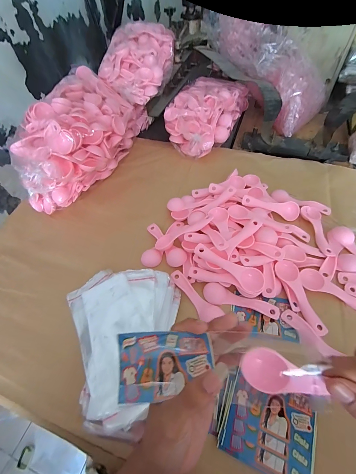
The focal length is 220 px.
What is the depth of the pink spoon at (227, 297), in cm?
34.2
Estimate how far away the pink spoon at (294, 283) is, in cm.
33.3
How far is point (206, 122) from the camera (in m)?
0.540
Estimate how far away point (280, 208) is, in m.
0.410
